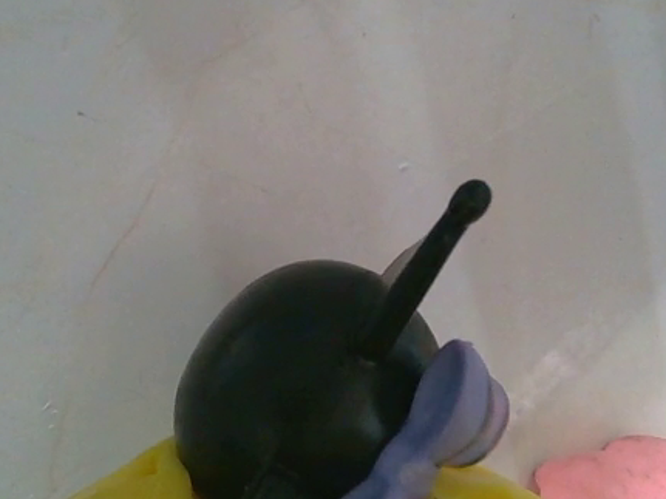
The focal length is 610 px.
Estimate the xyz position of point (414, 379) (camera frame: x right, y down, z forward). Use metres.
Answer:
(0.010, 0.016, 0.077)

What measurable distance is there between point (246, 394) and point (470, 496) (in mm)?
30

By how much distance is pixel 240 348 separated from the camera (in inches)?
3.05

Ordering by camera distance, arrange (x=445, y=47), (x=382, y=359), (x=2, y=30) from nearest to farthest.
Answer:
1. (x=382, y=359)
2. (x=2, y=30)
3. (x=445, y=47)

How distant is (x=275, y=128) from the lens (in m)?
0.128

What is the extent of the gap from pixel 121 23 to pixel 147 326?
0.062m

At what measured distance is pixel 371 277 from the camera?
86 mm

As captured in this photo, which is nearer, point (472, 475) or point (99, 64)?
point (472, 475)

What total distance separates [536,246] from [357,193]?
0.144 feet

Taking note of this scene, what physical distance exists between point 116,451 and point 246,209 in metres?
0.055

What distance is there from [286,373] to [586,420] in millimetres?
97

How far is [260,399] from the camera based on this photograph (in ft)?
0.241

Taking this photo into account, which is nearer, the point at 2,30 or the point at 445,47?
the point at 2,30

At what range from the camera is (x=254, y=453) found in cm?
7.2

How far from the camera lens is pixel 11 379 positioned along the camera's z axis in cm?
11.3

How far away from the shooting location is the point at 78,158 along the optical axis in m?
0.118

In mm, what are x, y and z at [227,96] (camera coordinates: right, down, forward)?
(-22, -32, 126)

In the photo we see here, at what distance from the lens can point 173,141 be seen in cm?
12.3

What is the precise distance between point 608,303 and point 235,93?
3.86 inches

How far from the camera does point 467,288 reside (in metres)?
0.137

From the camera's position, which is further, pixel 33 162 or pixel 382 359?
pixel 33 162

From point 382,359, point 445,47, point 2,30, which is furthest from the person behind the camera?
point 445,47

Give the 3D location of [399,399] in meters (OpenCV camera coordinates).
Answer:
(0.008, 0.018, 0.075)
